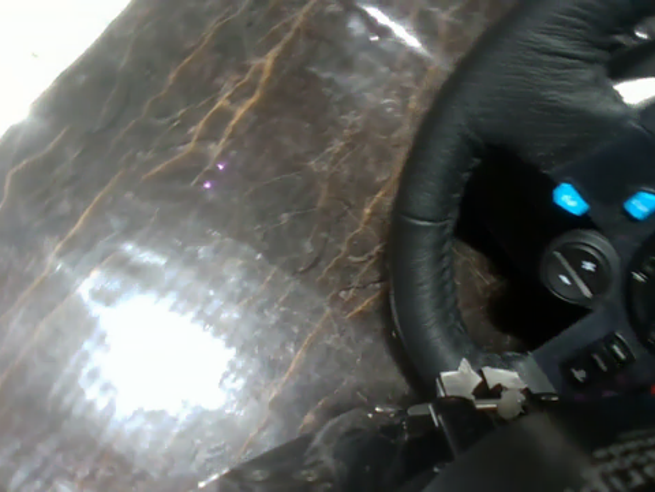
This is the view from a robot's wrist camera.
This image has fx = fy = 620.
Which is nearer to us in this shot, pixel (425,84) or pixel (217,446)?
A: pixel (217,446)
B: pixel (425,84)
A
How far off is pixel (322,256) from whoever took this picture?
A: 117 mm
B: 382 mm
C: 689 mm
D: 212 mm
B
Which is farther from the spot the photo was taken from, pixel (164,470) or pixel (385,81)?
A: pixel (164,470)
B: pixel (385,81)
B
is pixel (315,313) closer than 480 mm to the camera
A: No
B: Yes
B
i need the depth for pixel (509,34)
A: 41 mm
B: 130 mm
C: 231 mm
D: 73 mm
C
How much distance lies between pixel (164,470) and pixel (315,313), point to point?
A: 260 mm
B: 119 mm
B
